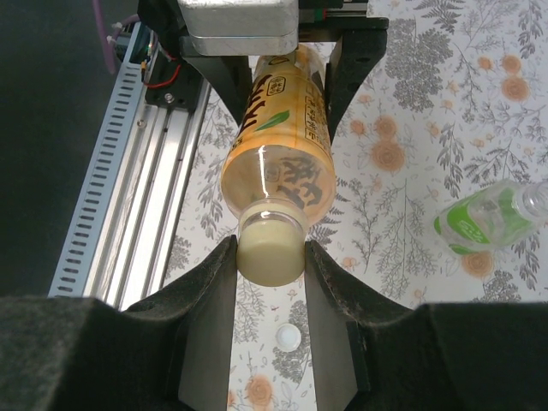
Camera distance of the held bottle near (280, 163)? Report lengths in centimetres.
About 15.8 centimetres

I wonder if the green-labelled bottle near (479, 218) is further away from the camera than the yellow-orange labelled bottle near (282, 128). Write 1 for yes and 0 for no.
1

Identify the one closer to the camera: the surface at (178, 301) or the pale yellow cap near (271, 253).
The surface at (178, 301)

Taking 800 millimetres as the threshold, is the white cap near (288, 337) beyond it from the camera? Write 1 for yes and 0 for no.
0

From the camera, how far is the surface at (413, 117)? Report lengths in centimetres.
About 46.7 centimetres

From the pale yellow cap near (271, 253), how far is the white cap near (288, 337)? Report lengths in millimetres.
About 286 millimetres

